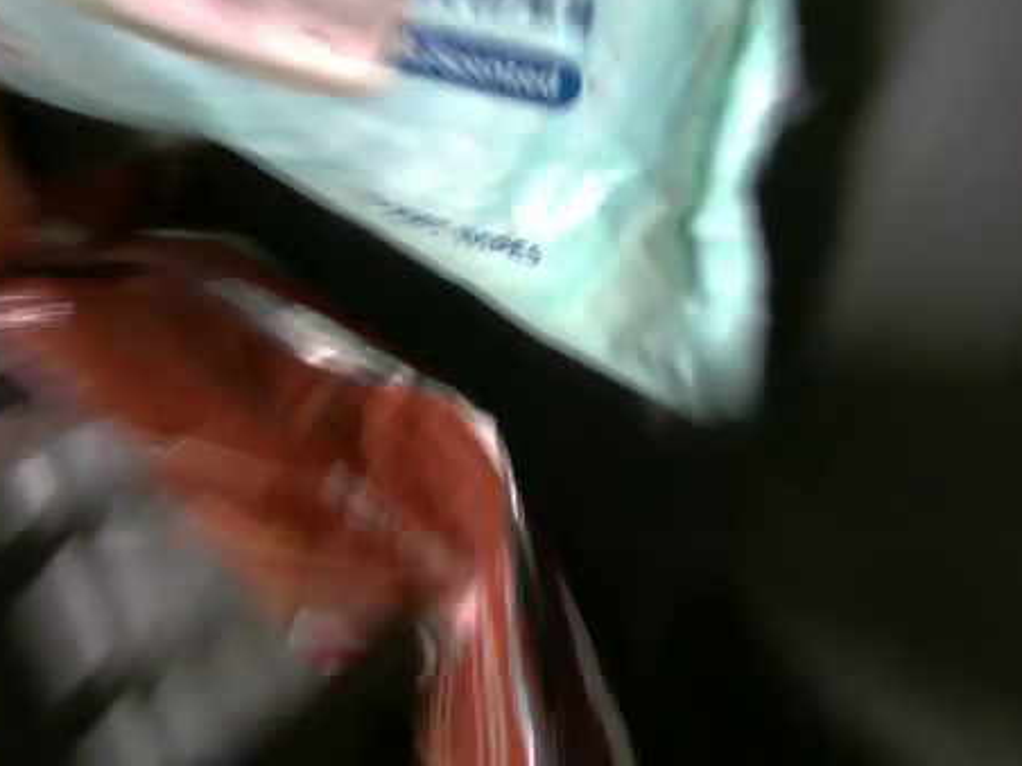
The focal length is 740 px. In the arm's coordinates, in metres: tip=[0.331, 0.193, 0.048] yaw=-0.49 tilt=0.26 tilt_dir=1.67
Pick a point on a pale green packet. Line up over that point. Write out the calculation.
Pale green packet: at (570, 157)
Going straight down, the gripper lands at: (575, 516)
Error right in the image ≈ 0.003 m
Error up in the image ≈ 0.058 m
Image right, in the arm's axes = (cos(yaw), sin(yaw)) = (cos(-0.49), sin(-0.49)) = (0.882, -0.471)
Image up, in the arm's axes = (-sin(yaw), cos(yaw)) = (0.471, 0.882)
Move = error right * image right + error up * image up = 0.003 * (0.882, -0.471) + 0.058 * (0.471, 0.882) = (0.030, 0.050) m
Target = tip + move = (0.331, 0.193) + (0.030, 0.050) = (0.361, 0.243) m
Distance to move = sqrt(0.030^2 + 0.050^2) = 0.058 m
Lined up already (within 0.02 m)? 0.058 >= 0.02, so no
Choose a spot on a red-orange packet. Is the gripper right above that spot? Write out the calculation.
Red-orange packet: at (344, 473)
Going straight down, the gripper lands at: (575, 516)
Error right in the image ≈ -0.030 m
Error up in the image ≈ 0.016 m
Image right, in the arm's axes = (cos(yaw), sin(yaw)) = (cos(-0.49), sin(-0.49)) = (0.882, -0.471)
Image up, in the arm's axes = (-sin(yaw), cos(yaw)) = (0.471, 0.882)
Move = error right * image right + error up * image up = -0.030 * (0.882, -0.471) + 0.016 * (0.471, 0.882) = (-0.019, 0.028) m
Target = tip + move = (0.331, 0.193) + (-0.019, 0.028) = (0.312, 0.221) m
Distance to move = sqrt((-0.019)^2 + 0.028^2) = 0.034 m
Lined up (within 0.02 m)? 0.034 >= 0.02, so no
